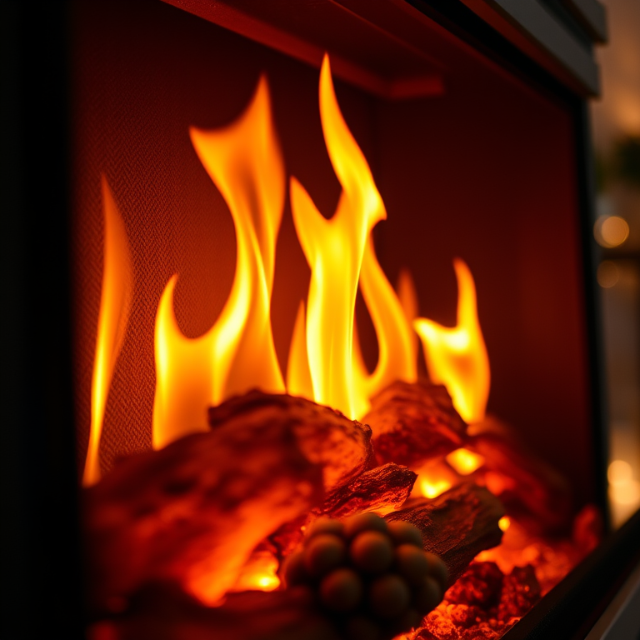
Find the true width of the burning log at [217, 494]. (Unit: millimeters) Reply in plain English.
It measures about 87 mm.
